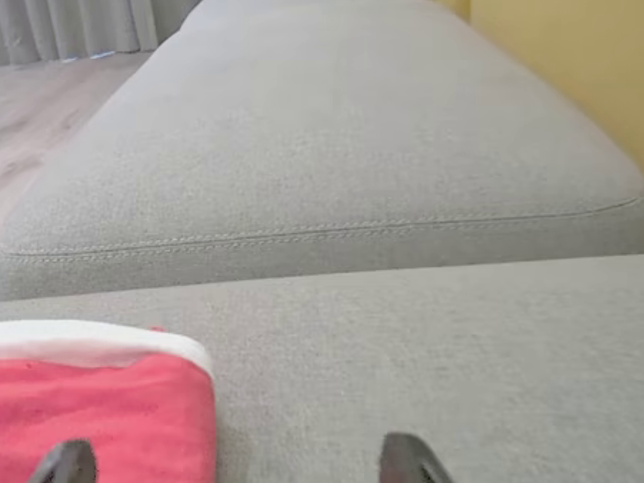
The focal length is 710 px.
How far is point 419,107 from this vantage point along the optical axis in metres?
0.723

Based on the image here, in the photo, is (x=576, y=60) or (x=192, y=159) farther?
(x=576, y=60)

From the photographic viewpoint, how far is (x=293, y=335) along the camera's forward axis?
315mm

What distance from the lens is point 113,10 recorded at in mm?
3488

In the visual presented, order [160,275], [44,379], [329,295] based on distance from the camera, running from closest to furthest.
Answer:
[44,379]
[329,295]
[160,275]

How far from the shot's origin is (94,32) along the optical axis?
138.69 inches

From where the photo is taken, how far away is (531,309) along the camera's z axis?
0.333m

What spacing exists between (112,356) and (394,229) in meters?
0.350

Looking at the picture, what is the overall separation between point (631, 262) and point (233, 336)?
220mm

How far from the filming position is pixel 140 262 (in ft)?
1.798

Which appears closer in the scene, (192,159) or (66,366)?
(66,366)

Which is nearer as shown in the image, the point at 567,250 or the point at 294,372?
the point at 294,372

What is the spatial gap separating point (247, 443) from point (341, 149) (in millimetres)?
415

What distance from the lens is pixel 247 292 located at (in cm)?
37.1

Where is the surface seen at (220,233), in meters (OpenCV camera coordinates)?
(-0.078, -0.006, 0.554)

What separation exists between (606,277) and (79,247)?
378 mm

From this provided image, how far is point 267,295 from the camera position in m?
0.365

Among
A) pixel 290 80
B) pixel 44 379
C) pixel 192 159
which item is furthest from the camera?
pixel 290 80

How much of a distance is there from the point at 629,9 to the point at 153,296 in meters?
0.556

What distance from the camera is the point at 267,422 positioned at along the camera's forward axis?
9.80 inches

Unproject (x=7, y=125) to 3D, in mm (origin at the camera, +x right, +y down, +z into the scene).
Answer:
(-1086, -407, 2465)

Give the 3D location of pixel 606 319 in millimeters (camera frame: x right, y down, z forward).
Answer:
(122, 35, 322)

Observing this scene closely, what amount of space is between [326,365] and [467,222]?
290mm
